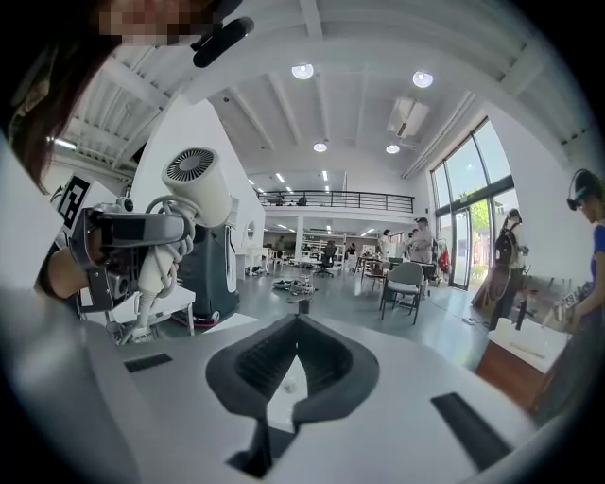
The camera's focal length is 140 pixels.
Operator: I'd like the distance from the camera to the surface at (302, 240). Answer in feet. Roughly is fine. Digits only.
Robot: 19
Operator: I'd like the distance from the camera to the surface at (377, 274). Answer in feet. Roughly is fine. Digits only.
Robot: 8
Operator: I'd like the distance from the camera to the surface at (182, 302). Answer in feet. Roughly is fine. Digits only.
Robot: 2
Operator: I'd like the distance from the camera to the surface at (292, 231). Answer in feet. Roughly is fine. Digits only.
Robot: 21
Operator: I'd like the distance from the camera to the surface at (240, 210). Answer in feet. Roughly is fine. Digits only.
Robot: 11
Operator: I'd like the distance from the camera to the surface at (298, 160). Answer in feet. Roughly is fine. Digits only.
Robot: 20
